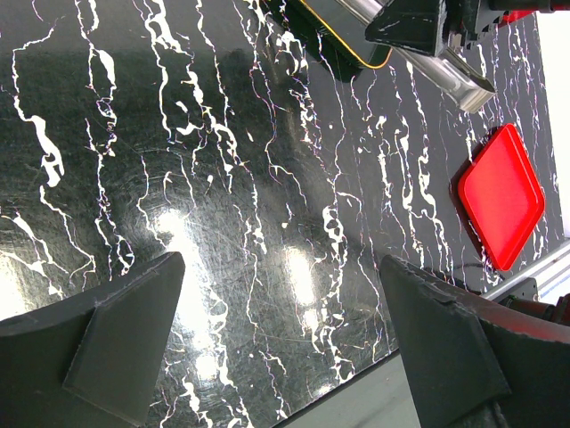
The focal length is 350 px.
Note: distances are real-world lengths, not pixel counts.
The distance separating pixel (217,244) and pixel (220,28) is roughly 8.0 in.
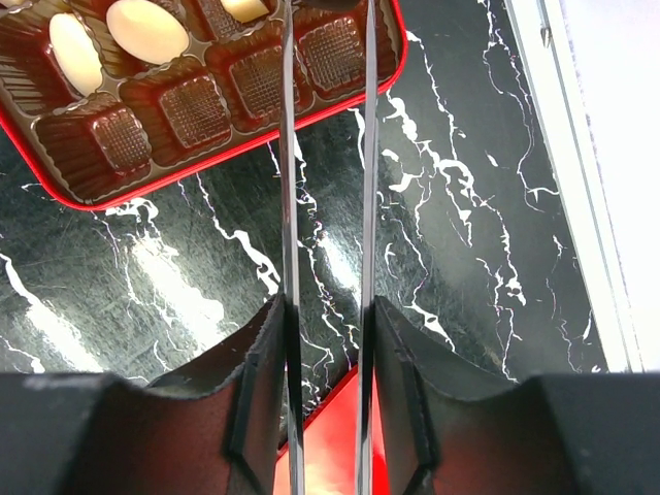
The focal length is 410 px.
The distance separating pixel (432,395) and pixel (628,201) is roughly 12.1 in.
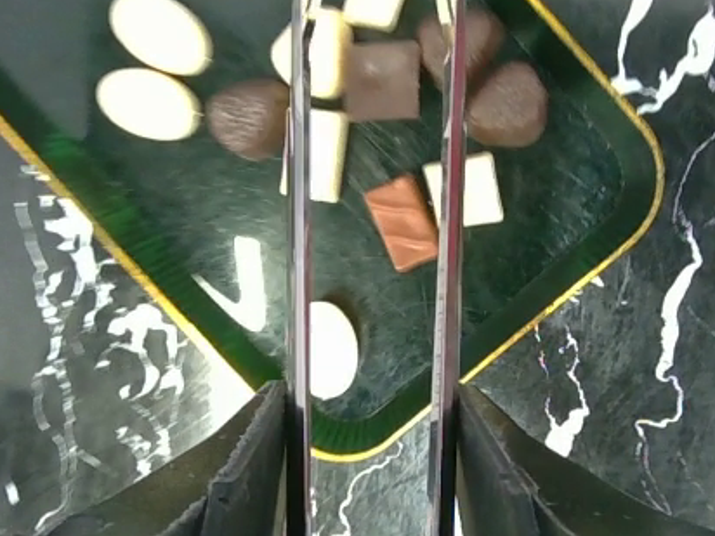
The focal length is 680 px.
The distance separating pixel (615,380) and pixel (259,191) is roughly 6.6 in.
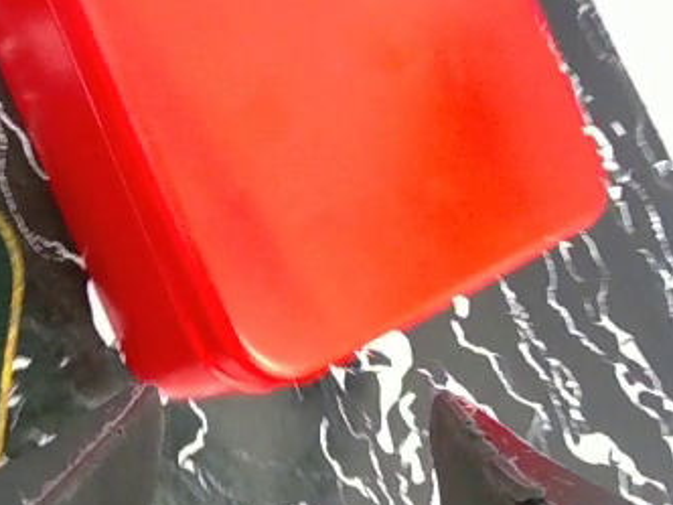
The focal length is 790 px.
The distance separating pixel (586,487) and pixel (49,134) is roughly 7.8 in.
